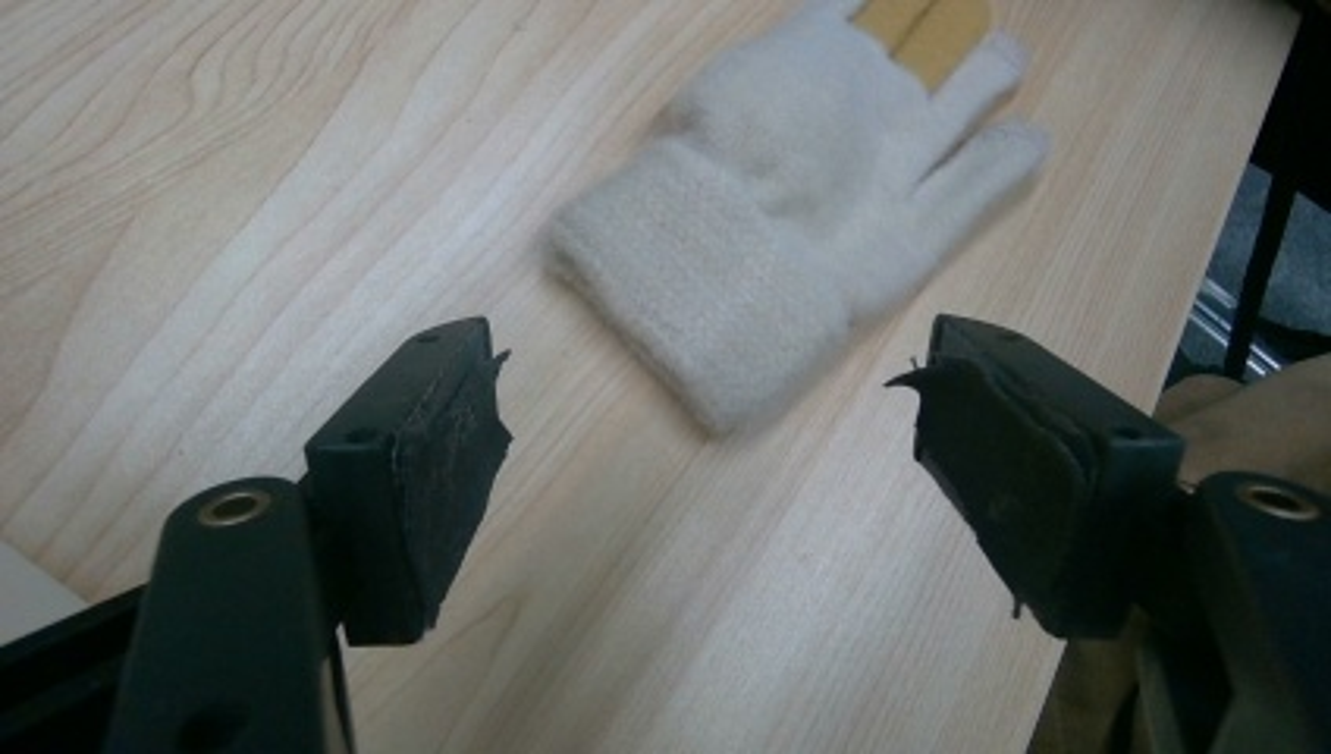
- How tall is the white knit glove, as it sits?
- Its top is 2.9 cm up.
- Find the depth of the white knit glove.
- Approximately 19.0 cm.
